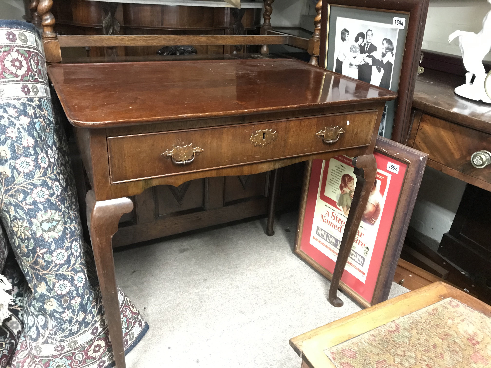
The camera sees the framed black and white photograph at <367, 49> at a depth of 1.6 m.
Out of the wooden picture frame at <394, 227> and the table top at <198, 90>, closest to the camera is the table top.
In this image, the depth of the drawer front at <231, 144> is roughly 1.4 m.
The spot at <50, 218> and the drawer front at <231, 144> are 0.5 m apart.
In camera coordinates, the spot at <392, 119> has a depth of 1.6 m.
In camera coordinates, the spot at <128, 221> has a depth of 2.0 m.
Seen from the camera, the spot at <50, 218> lies at a depth of 1.4 m.
